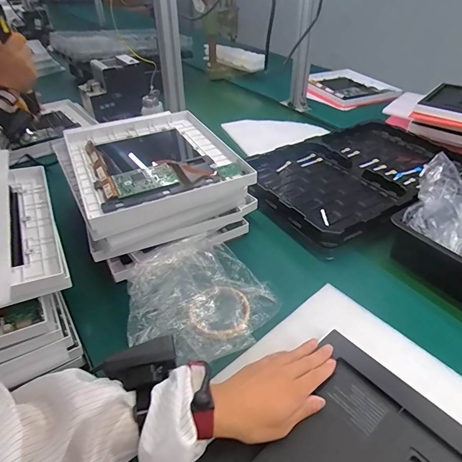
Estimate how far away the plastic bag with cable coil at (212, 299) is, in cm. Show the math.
Opposite edges: (128, 303), (279, 303)
Actual size ≈ 22.4 cm
Apparent size = 279 - 128 = 151 px
Focal length ≈ 350 px
Distance = focal length × actual size / apparent size = 350 × 22.4 / 151 = 51.9 cm
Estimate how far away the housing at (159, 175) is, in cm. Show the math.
Opposite edges: (86, 224), (255, 170)
Actual size ≈ 31.9 cm
Apparent size = √((255 - 86)² + (224 - 170)²) = 177 px
Distance = focal length × actual size / apparent size = 350 × 31.9 / 177 = 63.1 cm
